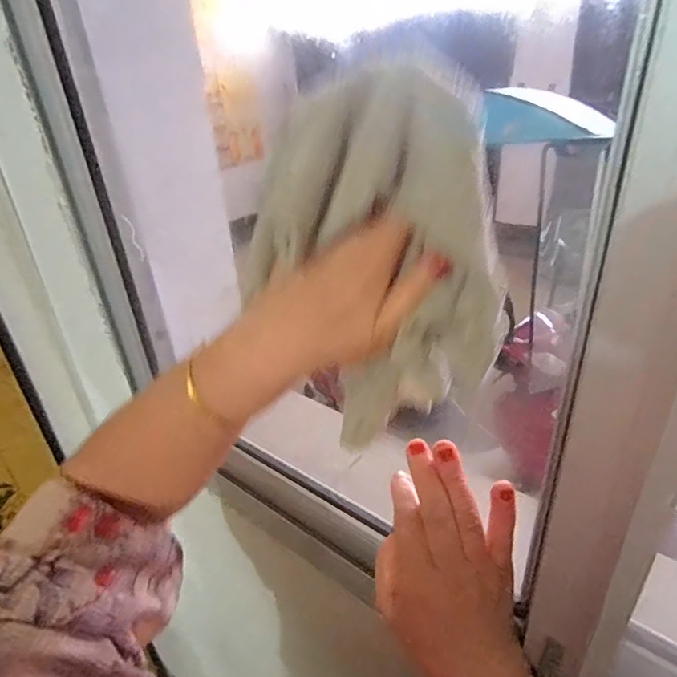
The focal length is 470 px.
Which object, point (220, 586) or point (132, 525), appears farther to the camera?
point (220, 586)

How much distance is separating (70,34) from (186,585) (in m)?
0.789

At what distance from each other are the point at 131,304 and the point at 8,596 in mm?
337

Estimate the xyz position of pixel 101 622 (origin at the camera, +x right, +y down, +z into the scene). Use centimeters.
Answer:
(-12.9, 15.5, 25.4)

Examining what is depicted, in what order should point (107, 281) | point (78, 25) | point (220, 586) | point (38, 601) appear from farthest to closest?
point (220, 586), point (107, 281), point (78, 25), point (38, 601)

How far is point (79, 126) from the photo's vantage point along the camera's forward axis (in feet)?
1.405

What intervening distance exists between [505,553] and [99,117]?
514mm

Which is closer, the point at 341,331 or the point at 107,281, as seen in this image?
the point at 341,331

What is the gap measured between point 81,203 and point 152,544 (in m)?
0.351

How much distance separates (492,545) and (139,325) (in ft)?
1.408

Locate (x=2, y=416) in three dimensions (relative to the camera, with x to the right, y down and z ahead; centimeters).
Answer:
(-63.6, 14.8, 88.1)

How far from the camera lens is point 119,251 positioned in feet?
1.633

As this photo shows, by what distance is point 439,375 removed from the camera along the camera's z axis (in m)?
0.257

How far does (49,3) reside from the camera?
1.246 feet

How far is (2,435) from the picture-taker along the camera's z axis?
0.887m

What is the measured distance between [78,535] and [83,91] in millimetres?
380

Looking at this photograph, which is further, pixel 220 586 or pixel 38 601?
pixel 220 586

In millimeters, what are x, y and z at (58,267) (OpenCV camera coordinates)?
(-385, -98, 642)

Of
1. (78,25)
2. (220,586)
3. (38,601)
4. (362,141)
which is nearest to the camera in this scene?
(362,141)

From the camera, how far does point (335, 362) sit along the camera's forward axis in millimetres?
263

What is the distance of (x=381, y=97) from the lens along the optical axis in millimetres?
205

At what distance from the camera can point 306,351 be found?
26.2 centimetres

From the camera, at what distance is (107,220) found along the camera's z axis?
475mm
